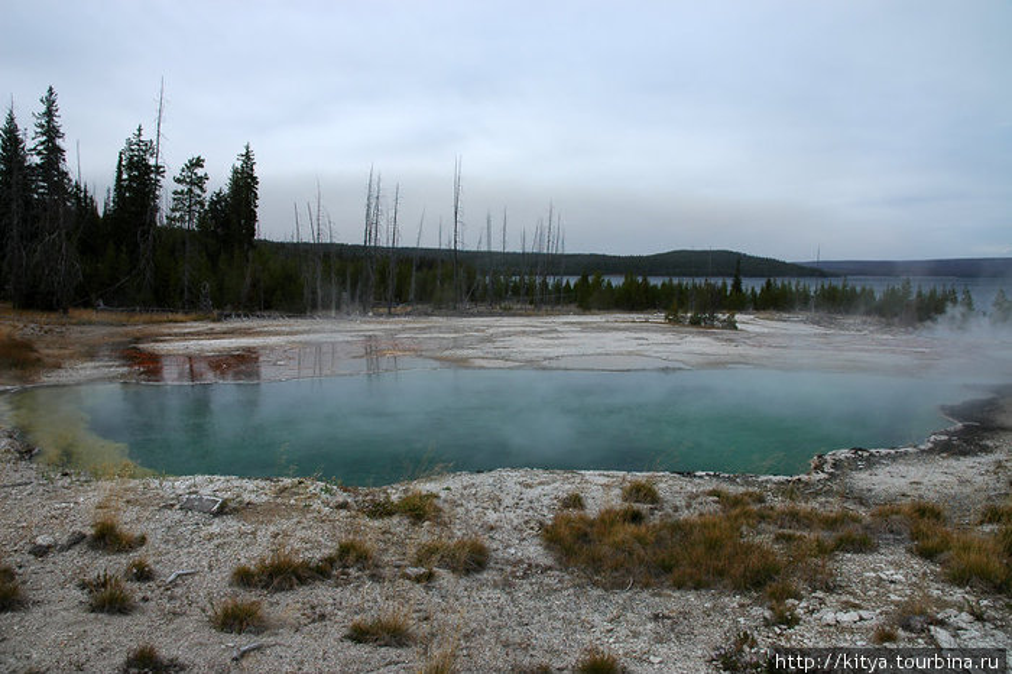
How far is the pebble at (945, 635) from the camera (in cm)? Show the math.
Edges: (931, 626), (953, 648)
True span: about 21.8 cm
Span in the image = sqrt((953 - 931)^2 + (648 - 626)^2) = 31 px
Focal length: about 590 px
Depth = focal length * true span / span in the image = 590 * 21.8 / 31 = 414.9 cm
